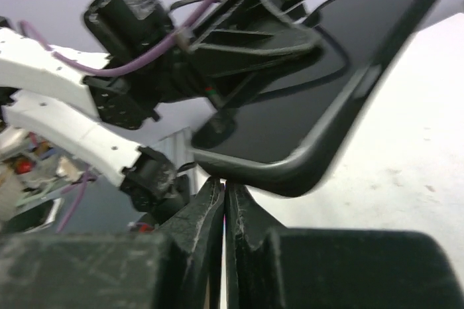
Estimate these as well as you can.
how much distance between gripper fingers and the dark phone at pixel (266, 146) 2.0in.
